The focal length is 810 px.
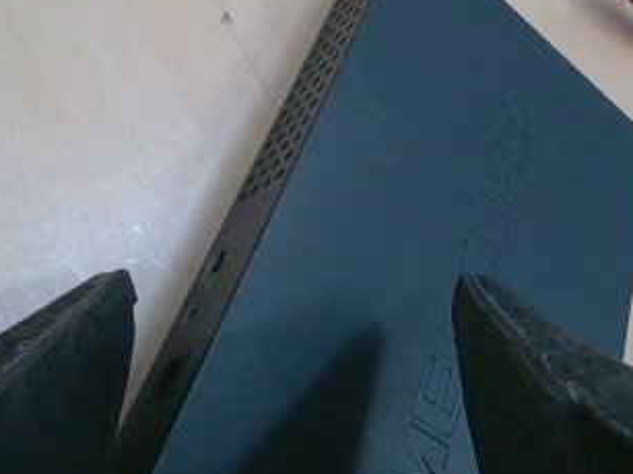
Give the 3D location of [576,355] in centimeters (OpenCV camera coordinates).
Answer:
(3.2, 1.5, 10.1)

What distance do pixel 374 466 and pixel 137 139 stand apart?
0.263ft

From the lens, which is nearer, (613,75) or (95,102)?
(95,102)

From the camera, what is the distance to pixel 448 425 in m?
0.161

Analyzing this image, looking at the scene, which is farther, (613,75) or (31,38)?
(613,75)

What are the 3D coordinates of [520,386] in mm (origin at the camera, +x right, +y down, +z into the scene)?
(26, 19, 103)

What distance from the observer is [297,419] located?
0.143 meters

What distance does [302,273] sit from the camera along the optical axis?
0.151 metres

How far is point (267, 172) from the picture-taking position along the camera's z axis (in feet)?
0.561

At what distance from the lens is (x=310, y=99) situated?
174mm

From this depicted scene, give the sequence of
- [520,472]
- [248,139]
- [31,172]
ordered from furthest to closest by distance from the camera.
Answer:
[248,139], [31,172], [520,472]

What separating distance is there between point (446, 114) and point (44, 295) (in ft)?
0.317

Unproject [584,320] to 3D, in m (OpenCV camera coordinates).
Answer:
(0.065, 0.020, 0.194)

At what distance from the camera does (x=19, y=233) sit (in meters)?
0.148

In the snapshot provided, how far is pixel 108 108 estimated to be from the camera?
0.165 metres

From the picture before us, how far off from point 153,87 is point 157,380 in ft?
0.207

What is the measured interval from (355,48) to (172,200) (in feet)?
0.170

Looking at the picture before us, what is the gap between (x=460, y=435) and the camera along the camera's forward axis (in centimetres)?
16.2

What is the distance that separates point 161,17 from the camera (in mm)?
178

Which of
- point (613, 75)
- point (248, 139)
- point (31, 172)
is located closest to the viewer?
point (31, 172)

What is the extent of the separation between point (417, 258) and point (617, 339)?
65 mm

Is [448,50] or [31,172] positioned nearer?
[31,172]

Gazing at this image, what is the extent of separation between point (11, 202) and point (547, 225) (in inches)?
4.79
